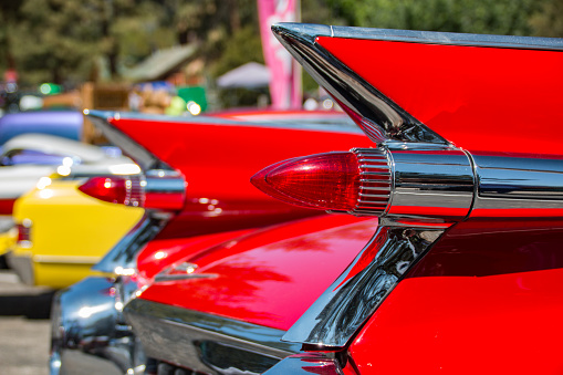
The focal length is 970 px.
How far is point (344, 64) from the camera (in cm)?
126.6
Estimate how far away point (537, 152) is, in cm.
130.4
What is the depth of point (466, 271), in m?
1.308
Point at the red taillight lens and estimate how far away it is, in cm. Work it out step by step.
Position in the image: (331, 181)
Edges: (251, 180), (389, 181)
Apparent size = sqrt((389 - 251)^2 + (181 - 180)^2) = 138 px
Real size ≈ 18.0 cm
Depth = focal length * real size / apparent size = 970 * 18.0 / 138 = 126.5 cm
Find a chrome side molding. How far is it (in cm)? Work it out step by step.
Position in the image: (362, 287)
Edges: (303, 343), (435, 228)
Apparent size = sqrt((435 - 303)^2 + (343 - 228)^2) = 175 px
Real size ≈ 23.7 cm
Depth = focal length * real size / apparent size = 970 * 23.7 / 175 = 131.4 cm
